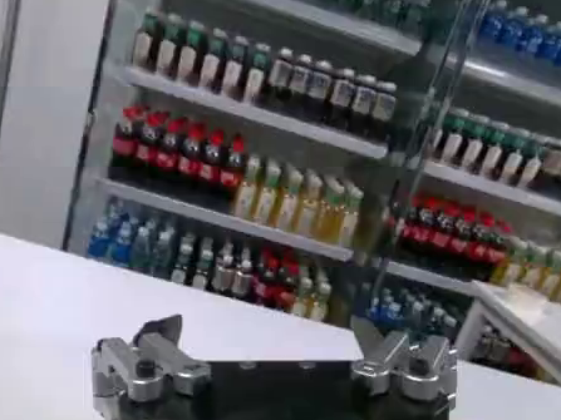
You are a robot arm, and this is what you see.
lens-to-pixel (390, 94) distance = 5 feet
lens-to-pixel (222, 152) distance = 4 feet
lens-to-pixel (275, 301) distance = 5 feet
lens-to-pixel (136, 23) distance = 4 feet
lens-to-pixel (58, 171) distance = 6 feet
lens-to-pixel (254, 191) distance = 5 feet
